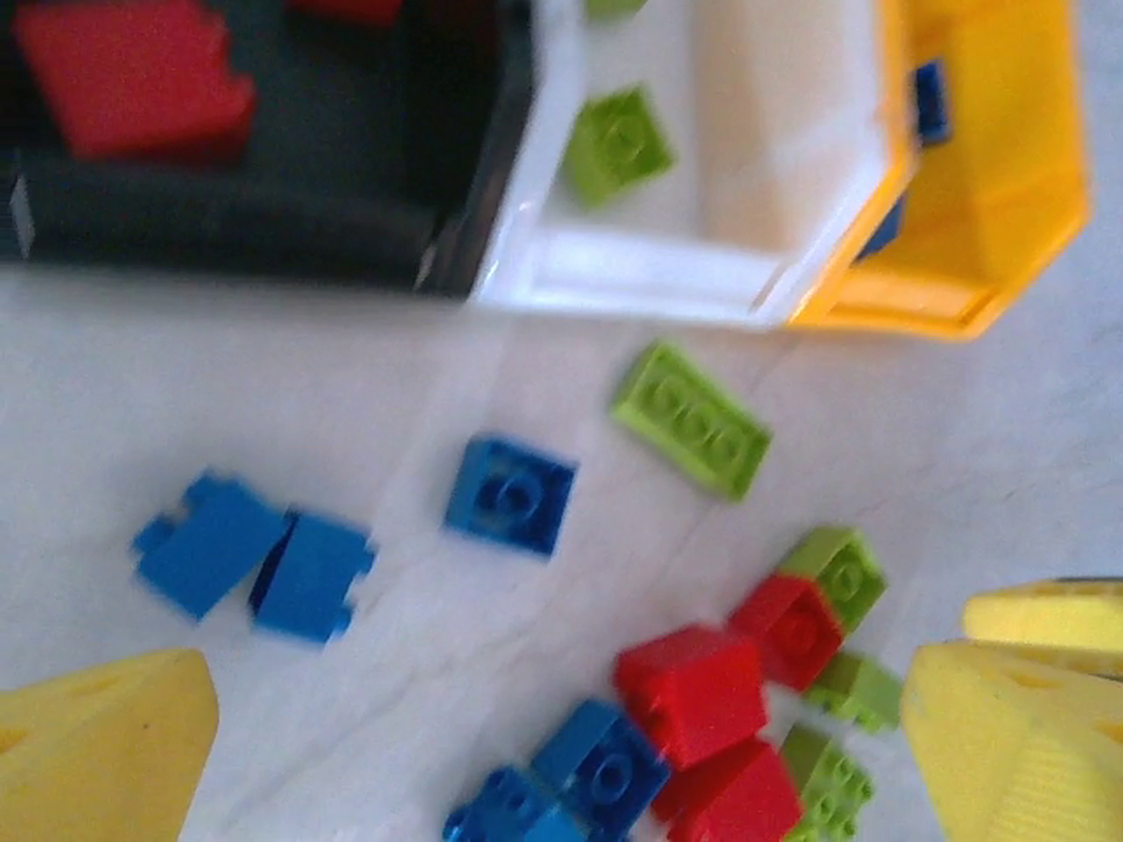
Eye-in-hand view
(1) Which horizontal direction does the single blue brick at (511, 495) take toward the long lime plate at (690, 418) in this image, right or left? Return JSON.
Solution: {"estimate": "right"}
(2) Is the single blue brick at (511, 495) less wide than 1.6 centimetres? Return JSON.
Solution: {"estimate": false}
